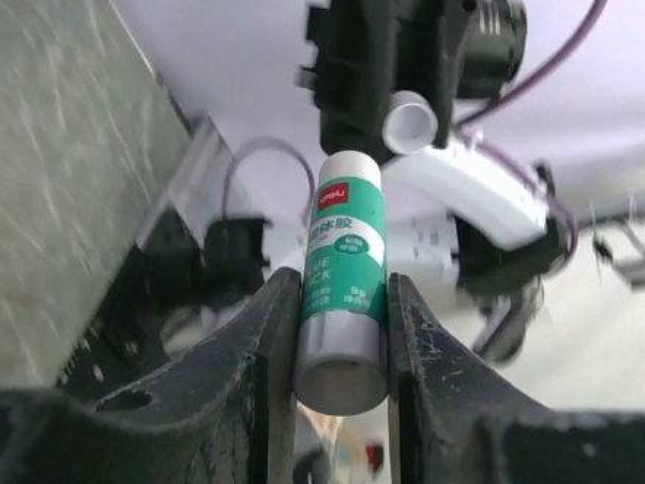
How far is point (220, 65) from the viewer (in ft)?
2.782

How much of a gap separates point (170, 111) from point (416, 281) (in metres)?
0.407

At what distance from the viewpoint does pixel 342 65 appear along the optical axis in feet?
0.953

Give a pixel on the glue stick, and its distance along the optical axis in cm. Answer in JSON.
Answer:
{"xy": [344, 277], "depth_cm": 13.6}

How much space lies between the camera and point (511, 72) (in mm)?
391

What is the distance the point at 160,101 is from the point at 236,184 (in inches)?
7.36

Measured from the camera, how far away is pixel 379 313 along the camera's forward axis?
132 mm

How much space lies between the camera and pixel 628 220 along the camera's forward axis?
873mm

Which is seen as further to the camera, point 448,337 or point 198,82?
point 198,82

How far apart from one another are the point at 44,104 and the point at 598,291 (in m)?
1.120

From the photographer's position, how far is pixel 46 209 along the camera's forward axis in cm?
59.7

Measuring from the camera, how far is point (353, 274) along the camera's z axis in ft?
0.450

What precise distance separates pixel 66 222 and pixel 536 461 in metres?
0.640

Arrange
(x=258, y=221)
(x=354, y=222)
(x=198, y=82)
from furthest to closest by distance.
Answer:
(x=198, y=82), (x=258, y=221), (x=354, y=222)

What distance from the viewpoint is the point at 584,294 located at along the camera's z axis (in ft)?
4.318

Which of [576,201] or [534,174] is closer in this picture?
[534,174]

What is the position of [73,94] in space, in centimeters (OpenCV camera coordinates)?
(-25.3, -15.2, 66.1)

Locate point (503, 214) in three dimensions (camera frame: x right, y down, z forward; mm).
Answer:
(161, -25, 546)
